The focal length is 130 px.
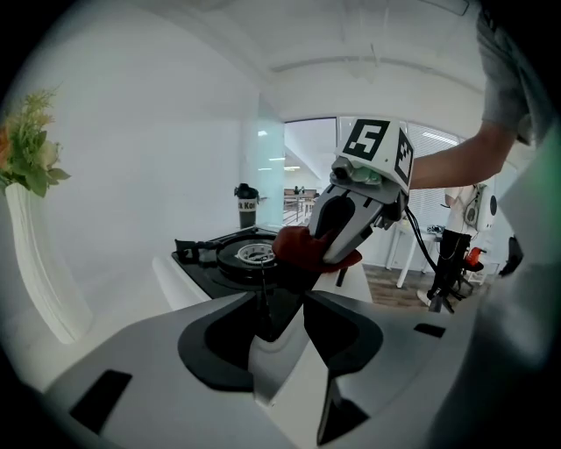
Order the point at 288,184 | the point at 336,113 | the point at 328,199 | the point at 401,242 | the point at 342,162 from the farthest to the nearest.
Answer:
the point at 288,184 → the point at 401,242 → the point at 336,113 → the point at 328,199 → the point at 342,162

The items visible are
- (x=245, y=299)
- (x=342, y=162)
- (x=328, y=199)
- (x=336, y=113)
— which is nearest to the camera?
(x=245, y=299)

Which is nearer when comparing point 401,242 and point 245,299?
point 245,299

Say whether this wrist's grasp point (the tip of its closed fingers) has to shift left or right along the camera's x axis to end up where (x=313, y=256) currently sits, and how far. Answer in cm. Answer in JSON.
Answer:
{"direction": "right", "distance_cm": 3.3}

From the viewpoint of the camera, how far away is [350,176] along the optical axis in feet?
0.501

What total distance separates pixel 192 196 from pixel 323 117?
221.2cm

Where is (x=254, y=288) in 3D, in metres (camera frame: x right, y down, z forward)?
(-0.028, 0.071, 0.138)

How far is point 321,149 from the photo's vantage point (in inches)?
98.08

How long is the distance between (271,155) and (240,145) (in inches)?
26.01

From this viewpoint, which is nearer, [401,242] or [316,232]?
[316,232]

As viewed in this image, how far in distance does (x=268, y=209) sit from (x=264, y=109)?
4.726 feet

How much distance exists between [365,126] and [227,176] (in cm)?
125.6

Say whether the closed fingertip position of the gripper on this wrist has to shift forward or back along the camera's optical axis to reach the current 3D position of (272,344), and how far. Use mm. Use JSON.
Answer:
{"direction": "back", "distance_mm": 28}

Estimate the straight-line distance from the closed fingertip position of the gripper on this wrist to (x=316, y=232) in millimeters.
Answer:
90

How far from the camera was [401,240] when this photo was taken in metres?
1.864

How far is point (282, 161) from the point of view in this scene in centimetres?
215.7

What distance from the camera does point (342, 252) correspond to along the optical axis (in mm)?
148

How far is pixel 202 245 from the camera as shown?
19.2cm

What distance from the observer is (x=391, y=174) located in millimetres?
102

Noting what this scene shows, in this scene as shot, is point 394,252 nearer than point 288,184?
Yes

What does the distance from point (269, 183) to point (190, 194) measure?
3.895 feet

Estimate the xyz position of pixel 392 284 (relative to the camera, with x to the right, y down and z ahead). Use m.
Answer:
(1.837, 0.971, 1.652)

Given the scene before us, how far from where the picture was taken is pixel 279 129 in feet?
6.197

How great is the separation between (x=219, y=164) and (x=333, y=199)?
3.890ft

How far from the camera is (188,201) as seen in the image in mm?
864

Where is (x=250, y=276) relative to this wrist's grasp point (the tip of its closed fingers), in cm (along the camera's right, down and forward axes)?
(-4.4, 1.0, 4.4)

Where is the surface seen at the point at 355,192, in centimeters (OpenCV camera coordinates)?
(9.9, -4.2, 15.5)
